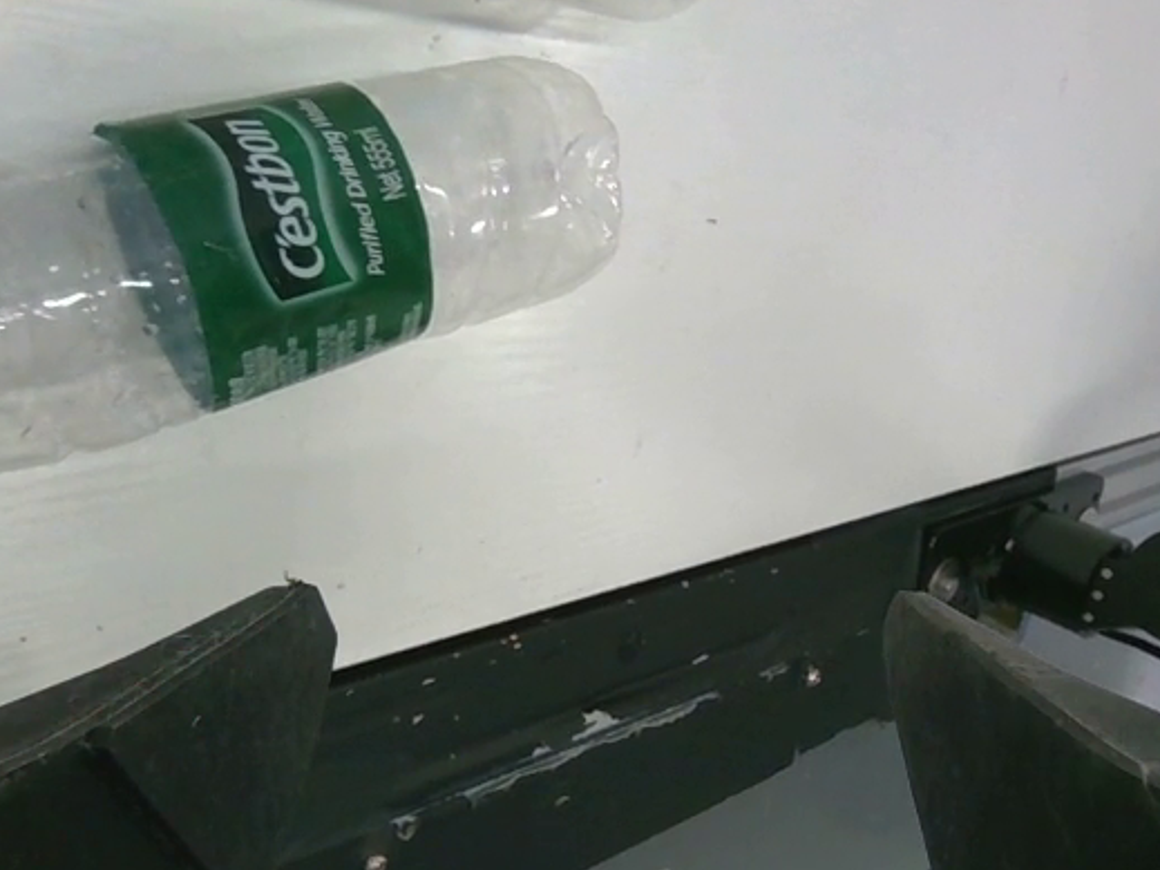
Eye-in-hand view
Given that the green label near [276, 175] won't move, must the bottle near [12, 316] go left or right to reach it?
Right.
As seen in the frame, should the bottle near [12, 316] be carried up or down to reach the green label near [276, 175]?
Up.
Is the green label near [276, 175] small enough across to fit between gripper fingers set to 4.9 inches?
Yes.
